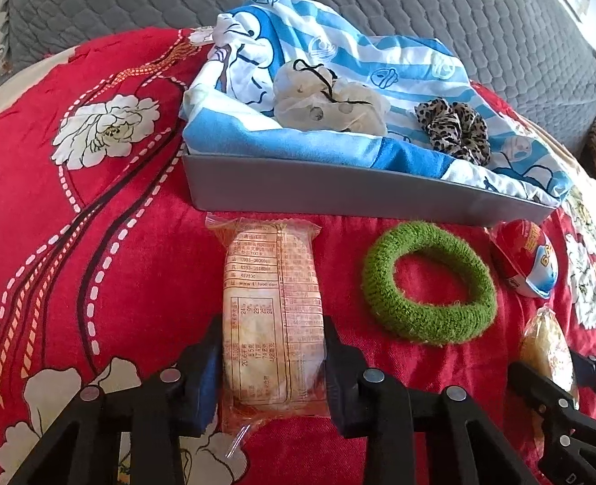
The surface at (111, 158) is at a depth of 15cm.
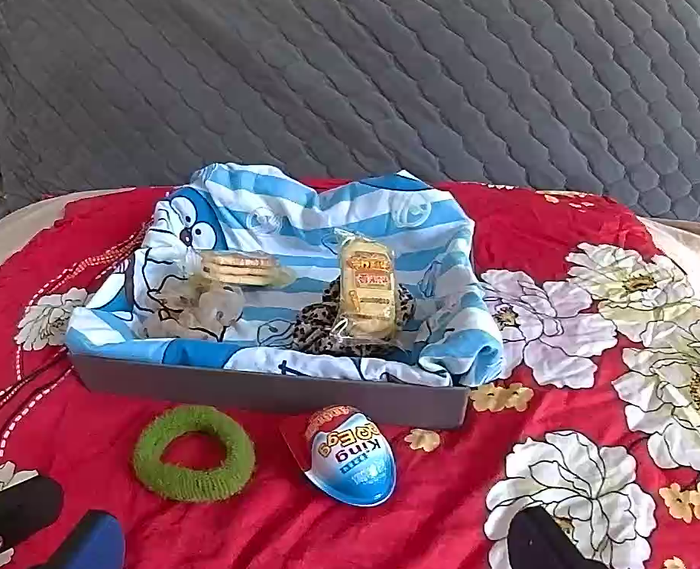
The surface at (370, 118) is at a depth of 67cm.
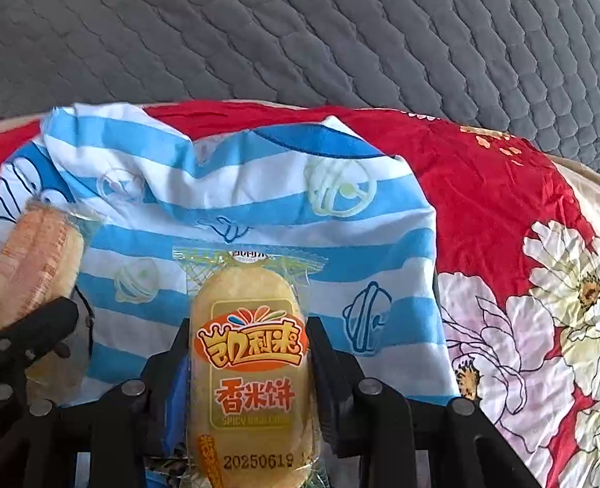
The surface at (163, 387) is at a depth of 7cm.
